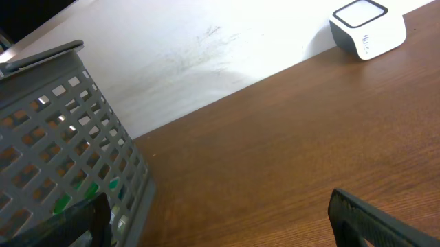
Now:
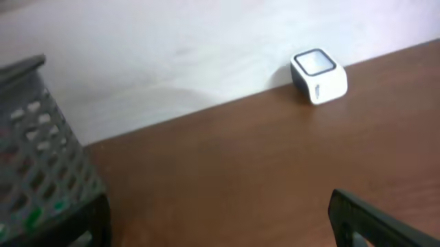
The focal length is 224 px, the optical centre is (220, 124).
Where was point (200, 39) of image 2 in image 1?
[227, 15]
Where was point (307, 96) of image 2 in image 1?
[354, 53]
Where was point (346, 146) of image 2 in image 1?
[411, 94]
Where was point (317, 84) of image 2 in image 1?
[365, 35]
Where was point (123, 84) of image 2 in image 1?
[160, 74]
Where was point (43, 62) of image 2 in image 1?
[81, 45]
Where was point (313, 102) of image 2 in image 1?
[362, 58]
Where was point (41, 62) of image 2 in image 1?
[79, 45]
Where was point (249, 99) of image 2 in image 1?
[287, 71]
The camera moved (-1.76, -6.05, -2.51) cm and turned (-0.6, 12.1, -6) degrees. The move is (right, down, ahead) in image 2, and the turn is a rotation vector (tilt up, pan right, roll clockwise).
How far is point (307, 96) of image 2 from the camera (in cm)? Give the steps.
In image 1: (354, 53)
Lens distortion: small
Corrected for the turn = (354, 53) rotated by (0.6, -12.1, 6) degrees = (302, 68)
Shift in y = 68 - 96 = -28 px
Pixels from centre = 68 - 124 = -56 px
Depth = (focal length · move down - pixels from centre · move ahead) / shift = (224 · (-6.05) - (-56) · (-2.51)) / (-28) = (-1355.2 - 140.56) / (-28) = -1495.76 / (-28) = 53.4 cm
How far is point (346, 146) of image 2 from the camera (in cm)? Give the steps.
In image 1: (411, 94)
Lens distortion: small
Corrected for the turn = (411, 94) rotated by (0.6, -12.1, 6) degrees = (343, 111)
Shift in y = 111 - 146 = -35 px
Pixels from centre = 111 - 124 = -13 px
Depth = (focal length · move down - pixels from centre · move ahead) / shift = (224 · (-6.05) - (-13) · (-2.51)) / (-35) = (-1355.2 - 32.63) / (-35) = -1387.83 / (-35) = 39.7 cm
